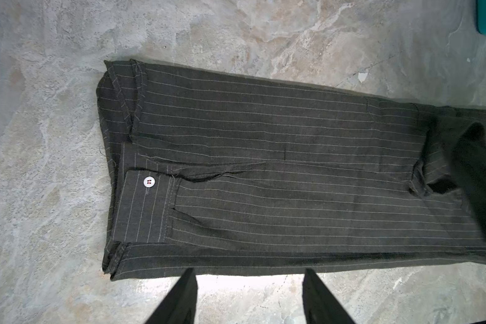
Q: Is the gripper more to the left than the cloth @ [299, 176] is? Yes or no?
A: yes
Q: From the fingertips, how far forward (along the gripper axis) is the cloth @ [299, 176]? A rough figure will do. Spell it out.
A: seven inches
